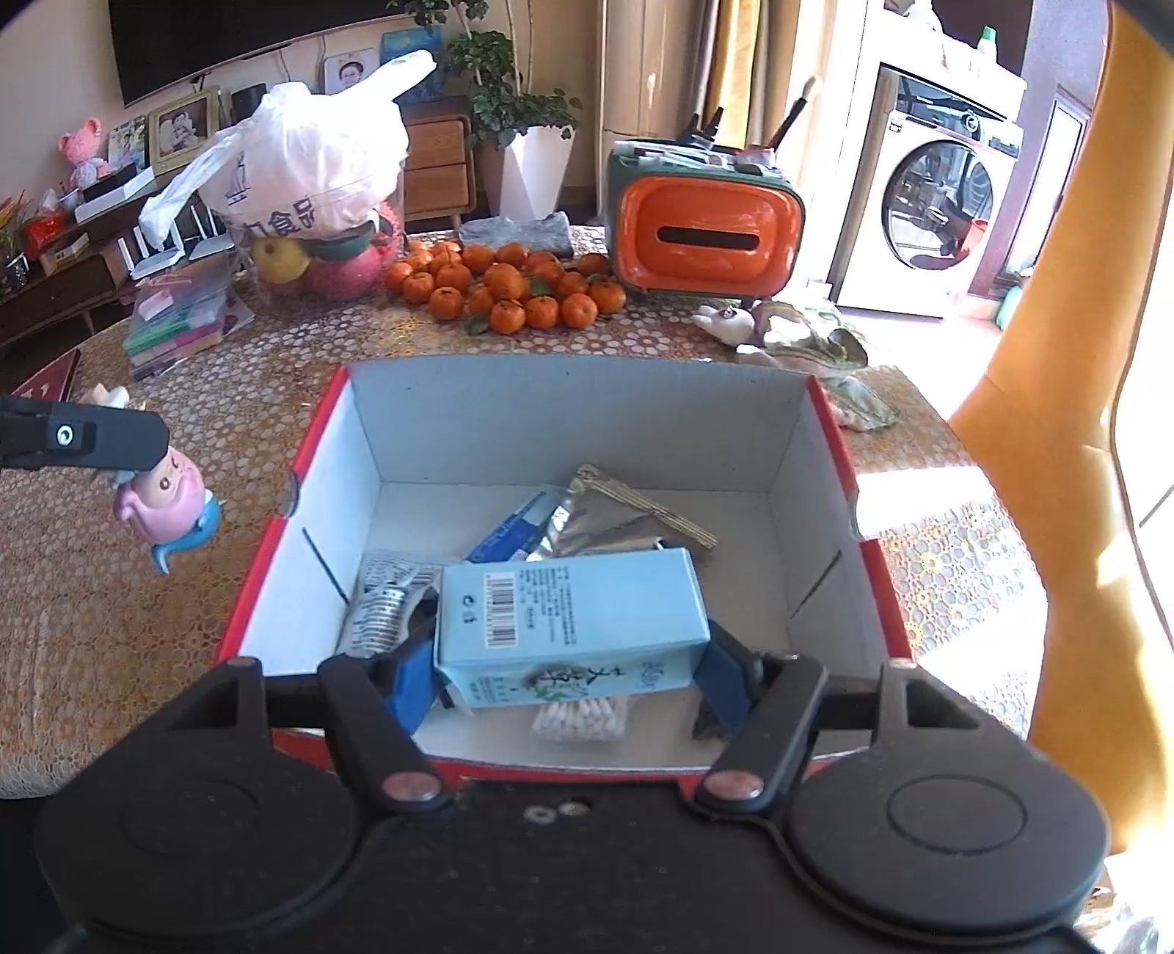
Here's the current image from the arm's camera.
How much distance lies between the table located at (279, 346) and the blue carton located at (569, 617), point to point (millimetres)? Tell me briefly.
It's about 520 millimeters.
Before I do anything, I need to know how wide the blue carton is. Report lengths in millimetres. Tell me briefly.
36 millimeters or so.
Tell me which of the table and the blue carton is more distant from the lens. Tell me briefly.
The more distant is the table.
Actual length of the blue carton, please. Report lengths in millimetres. Tell me briefly.
It's 63 millimeters long.
